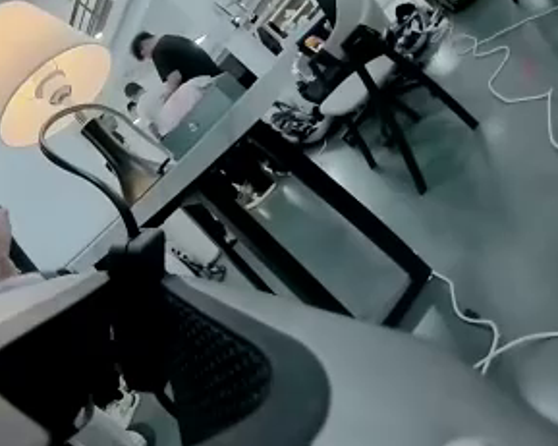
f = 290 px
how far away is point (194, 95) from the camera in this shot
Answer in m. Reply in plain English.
The camera's distance to point (194, 95) comes out to 0.661 meters.
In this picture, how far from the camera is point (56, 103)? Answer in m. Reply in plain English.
The distance between the lens and point (56, 103) is 0.305 meters.
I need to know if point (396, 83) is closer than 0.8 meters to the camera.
nope
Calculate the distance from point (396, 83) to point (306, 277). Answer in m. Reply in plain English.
In the real scene, point (396, 83) and point (306, 277) are separated by 1.656 meters, point to point.
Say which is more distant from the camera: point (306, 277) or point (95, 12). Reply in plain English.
Comparing point (95, 12) and point (306, 277), the more distant object is point (95, 12).
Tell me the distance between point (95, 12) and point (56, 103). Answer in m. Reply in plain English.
The straight-line distance between point (95, 12) and point (56, 103) is 4.585 meters.
